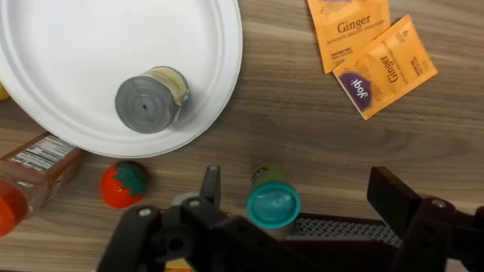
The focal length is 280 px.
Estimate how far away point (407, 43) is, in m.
0.252
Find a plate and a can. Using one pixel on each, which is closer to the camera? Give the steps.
Plate: at (79, 44), depth ≈ 25.1 cm
Can: at (152, 95), depth ≈ 20.6 cm
Depths: 20.6 < 25.1
Closer: can
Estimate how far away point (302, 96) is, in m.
0.276
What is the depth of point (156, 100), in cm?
20.8
